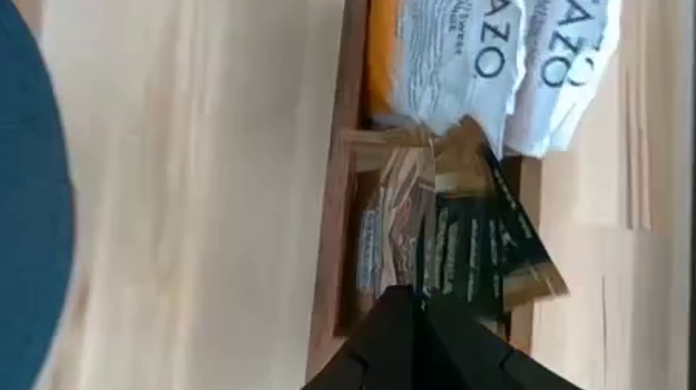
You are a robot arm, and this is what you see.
**Is the point at (527, 114) or is the point at (13, 258) the farther one from the camera?**
The point at (13, 258).

**Is the dark green-gold tea sachet at pixel (485, 242) or is the point at (420, 20) the farther one from the camera?**
The point at (420, 20).

**Quick one: depth of the point at (312, 256)? Use centimeters.**
Roughly 23.1 cm.

**For this image, is the point at (121, 386) less than 10 cm away from the camera?**
No.

**What's the distance from my viewpoint to the point at (176, 59)? Use centimeters.**
Roughly 25.1 cm.

**Let me know whether the point at (295, 13) is farther from the camera than 10 cm.**
Yes.

